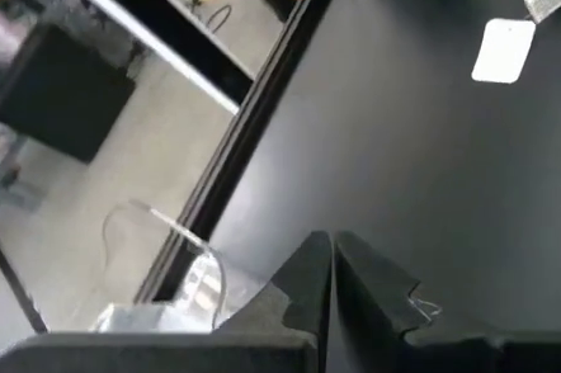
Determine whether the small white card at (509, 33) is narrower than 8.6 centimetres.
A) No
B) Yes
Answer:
B) Yes
